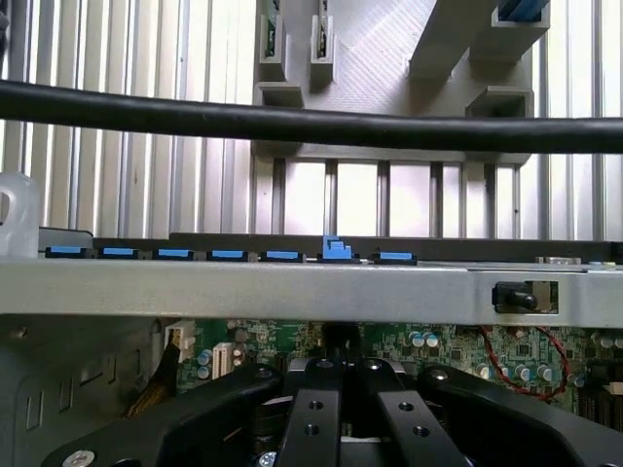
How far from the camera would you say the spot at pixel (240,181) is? around 28.9 cm
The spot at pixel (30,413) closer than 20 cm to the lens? yep
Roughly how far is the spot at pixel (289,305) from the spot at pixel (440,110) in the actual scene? around 22.4 cm
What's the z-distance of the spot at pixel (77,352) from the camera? around 17.1 cm
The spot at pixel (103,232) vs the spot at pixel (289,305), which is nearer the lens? the spot at pixel (289,305)
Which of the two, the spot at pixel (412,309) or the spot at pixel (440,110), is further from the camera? the spot at pixel (440,110)
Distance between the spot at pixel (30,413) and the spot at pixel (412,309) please around 14.9 cm
